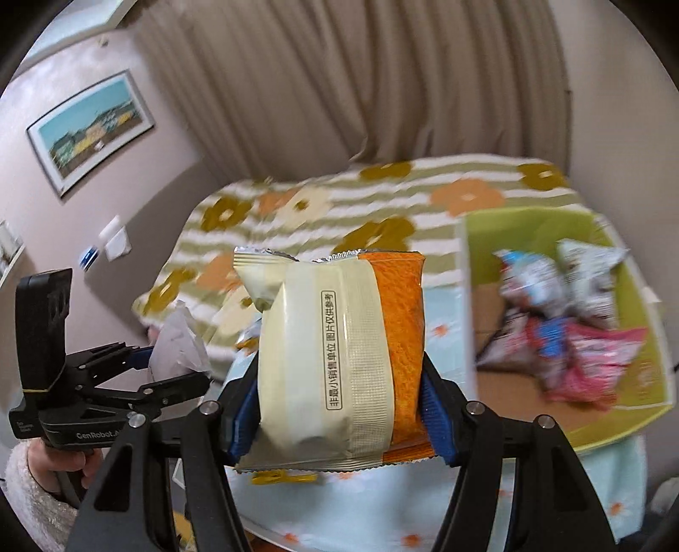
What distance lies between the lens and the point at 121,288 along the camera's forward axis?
3.079 feet

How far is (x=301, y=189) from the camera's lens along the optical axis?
4.181ft

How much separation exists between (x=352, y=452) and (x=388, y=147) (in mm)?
1423

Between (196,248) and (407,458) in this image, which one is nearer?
(407,458)

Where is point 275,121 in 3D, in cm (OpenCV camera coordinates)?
(-39.2, -100.3, 126.5)

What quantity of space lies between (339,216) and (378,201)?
0.568 feet

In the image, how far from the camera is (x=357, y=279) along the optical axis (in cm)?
10.6

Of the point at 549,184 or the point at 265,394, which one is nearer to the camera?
the point at 265,394

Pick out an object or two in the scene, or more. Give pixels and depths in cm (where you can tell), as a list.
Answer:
- green box (615,429)
- upright cream-and-orange snack packet (340,353): 9.1 cm

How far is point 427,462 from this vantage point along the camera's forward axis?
0.254m

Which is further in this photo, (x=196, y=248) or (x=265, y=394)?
(x=196, y=248)

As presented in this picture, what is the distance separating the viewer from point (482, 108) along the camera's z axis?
2.970 feet

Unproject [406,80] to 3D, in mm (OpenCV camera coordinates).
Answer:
(309, -1004, 908)

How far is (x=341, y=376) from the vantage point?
0.087 metres

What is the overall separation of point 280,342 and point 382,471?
0.275 meters

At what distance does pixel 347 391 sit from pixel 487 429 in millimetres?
49

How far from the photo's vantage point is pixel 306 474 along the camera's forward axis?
25.6 centimetres

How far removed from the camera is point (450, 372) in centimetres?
32.3
